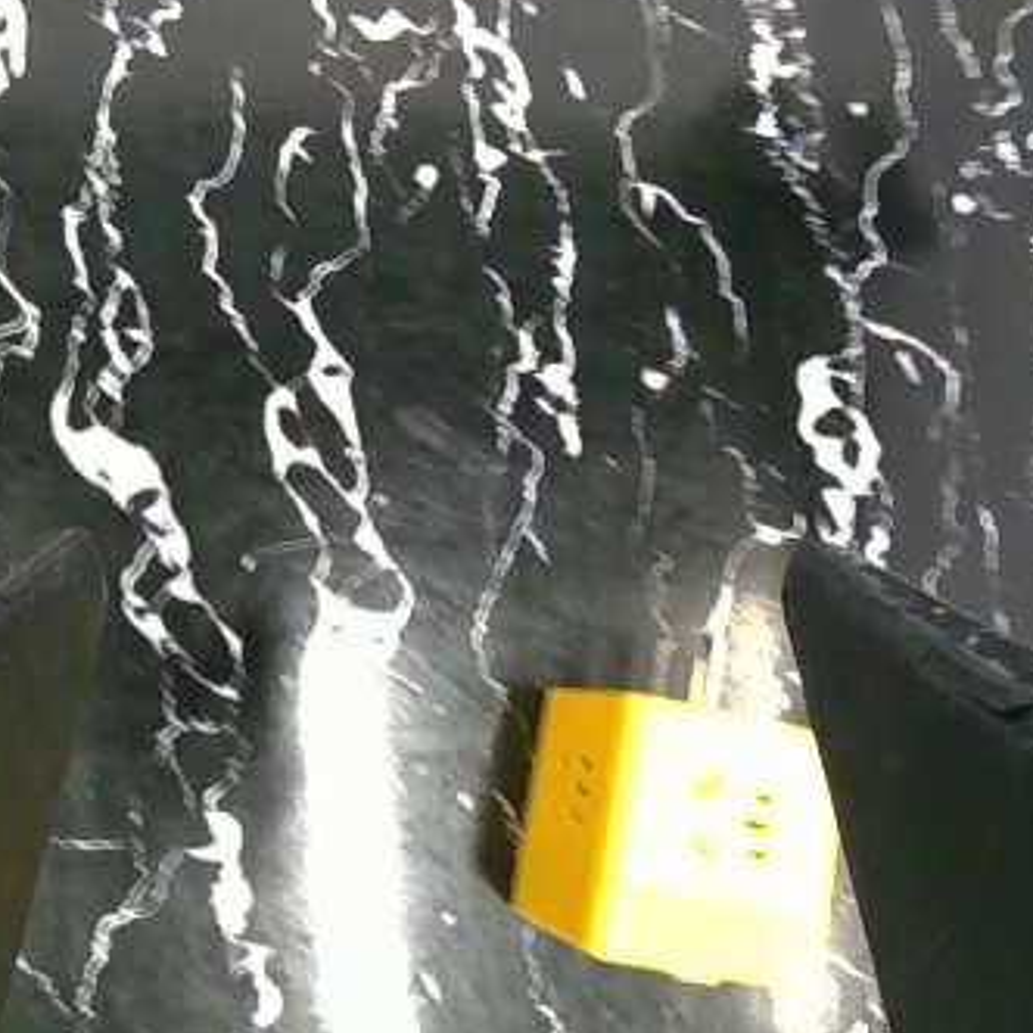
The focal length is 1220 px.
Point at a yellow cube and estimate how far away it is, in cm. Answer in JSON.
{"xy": [682, 835], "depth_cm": 27.6}
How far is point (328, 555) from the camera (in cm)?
32.5
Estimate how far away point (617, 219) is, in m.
0.371
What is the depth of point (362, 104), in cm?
35.4
